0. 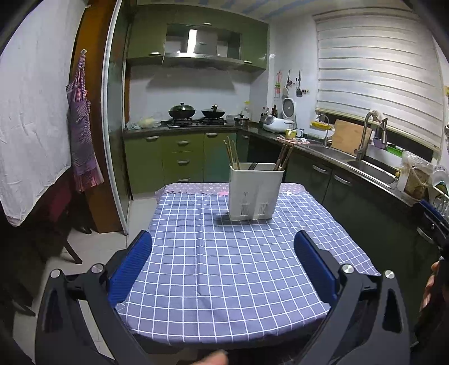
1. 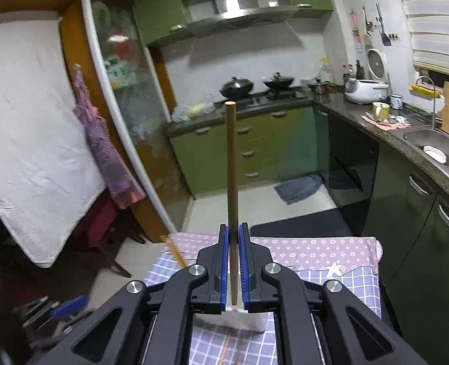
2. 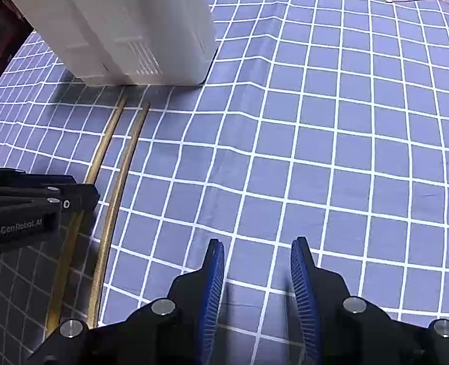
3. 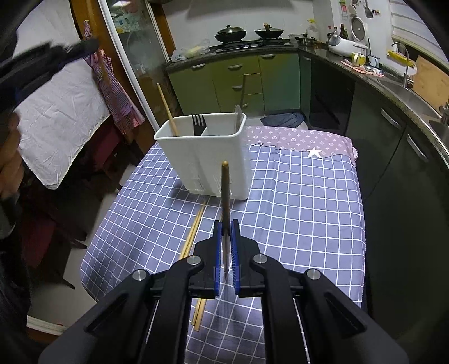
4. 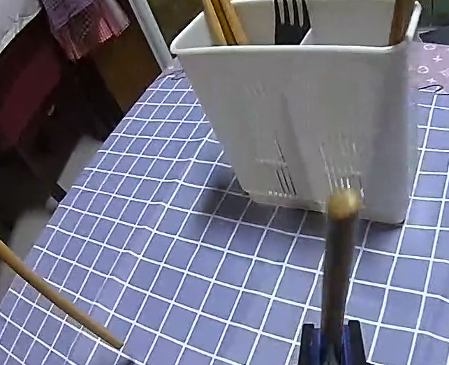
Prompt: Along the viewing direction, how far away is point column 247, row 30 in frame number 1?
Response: 156cm

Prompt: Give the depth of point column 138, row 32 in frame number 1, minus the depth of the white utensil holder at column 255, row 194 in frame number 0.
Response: 83cm

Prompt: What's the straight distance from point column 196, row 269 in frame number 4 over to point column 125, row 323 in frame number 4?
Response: 8cm

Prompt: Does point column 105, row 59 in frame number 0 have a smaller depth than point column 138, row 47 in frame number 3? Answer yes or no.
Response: Yes

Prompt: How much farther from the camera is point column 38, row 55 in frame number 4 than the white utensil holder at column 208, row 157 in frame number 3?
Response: 113cm

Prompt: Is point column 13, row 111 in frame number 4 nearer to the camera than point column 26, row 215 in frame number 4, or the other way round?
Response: Point column 13, row 111 in frame number 4

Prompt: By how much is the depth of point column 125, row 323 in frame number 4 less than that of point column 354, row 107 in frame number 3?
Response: 32cm

